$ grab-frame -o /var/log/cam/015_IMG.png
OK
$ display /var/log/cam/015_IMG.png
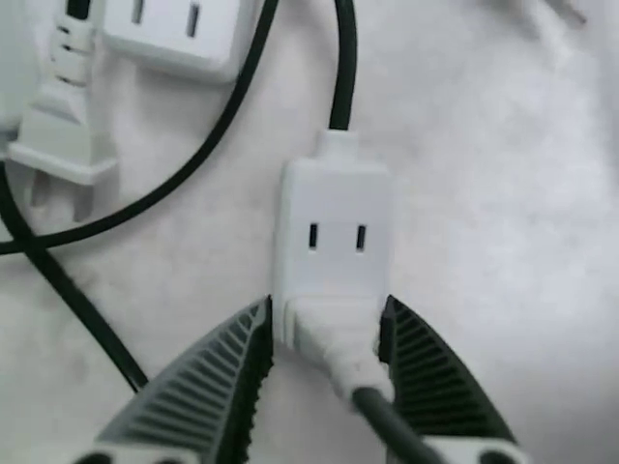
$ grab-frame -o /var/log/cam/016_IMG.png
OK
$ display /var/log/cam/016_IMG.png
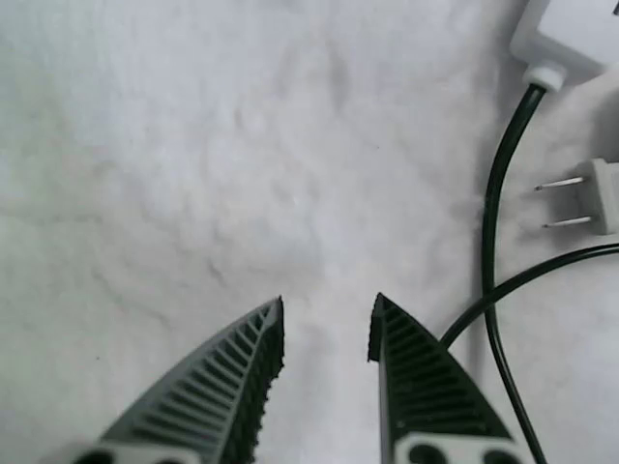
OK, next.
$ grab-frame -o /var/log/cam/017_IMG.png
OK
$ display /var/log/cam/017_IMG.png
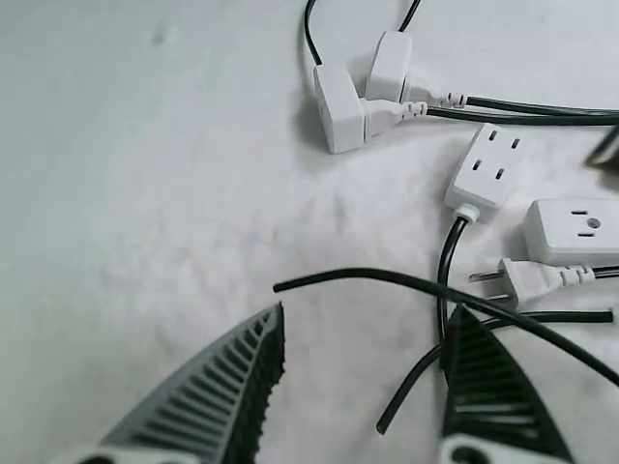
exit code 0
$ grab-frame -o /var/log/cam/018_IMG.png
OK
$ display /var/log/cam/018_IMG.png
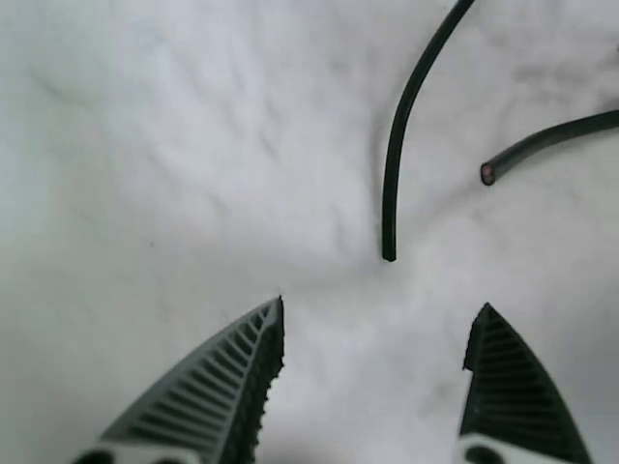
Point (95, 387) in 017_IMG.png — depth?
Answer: Approximately 210mm.
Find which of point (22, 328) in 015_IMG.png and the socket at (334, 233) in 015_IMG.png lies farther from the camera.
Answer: Point (22, 328) in 015_IMG.png, it's more distant.
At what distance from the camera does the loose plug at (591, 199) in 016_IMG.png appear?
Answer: Looks like 139mm.
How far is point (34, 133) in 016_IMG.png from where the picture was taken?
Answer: I'd say 159mm.
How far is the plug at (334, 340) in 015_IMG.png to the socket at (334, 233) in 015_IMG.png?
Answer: approx 27mm
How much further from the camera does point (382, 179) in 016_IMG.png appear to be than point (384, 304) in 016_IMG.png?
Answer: Looks like 32mm.
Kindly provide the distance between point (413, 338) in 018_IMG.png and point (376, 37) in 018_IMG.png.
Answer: Close to 102mm.
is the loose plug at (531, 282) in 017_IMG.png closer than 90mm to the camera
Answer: no
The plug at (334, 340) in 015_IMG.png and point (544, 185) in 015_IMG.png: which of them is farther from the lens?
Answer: Point (544, 185) in 015_IMG.png lies farther out.
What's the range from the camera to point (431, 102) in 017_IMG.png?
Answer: Approximately 257mm.
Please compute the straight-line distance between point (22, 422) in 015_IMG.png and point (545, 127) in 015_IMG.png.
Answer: 190mm or so.
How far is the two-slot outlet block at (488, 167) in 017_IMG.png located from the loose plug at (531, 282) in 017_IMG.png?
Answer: The distance is about 61mm.
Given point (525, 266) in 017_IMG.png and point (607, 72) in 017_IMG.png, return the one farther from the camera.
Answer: Point (607, 72) in 017_IMG.png, by depth.
